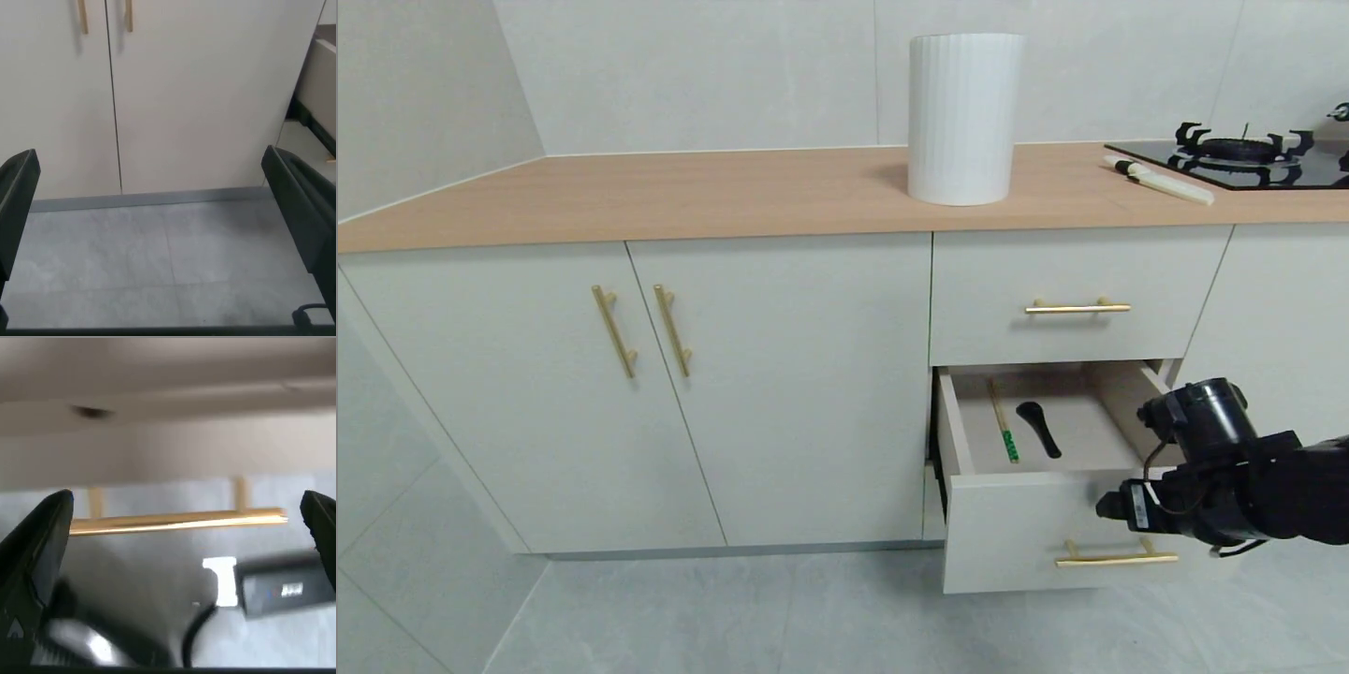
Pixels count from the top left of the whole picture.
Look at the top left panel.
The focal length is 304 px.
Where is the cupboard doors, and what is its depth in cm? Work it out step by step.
Position in the image: (206, 84)
Opposite edges: (114, 96), (290, 96)
Size in pixels = 290 - 114 = 176 px
Real size ≈ 40.9 cm
Depth = focal length * real size / size in pixels = 304 * 40.9 / 176 = 70.6 cm
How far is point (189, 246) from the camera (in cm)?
89.0
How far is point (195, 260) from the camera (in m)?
0.856
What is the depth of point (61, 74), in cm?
62.9
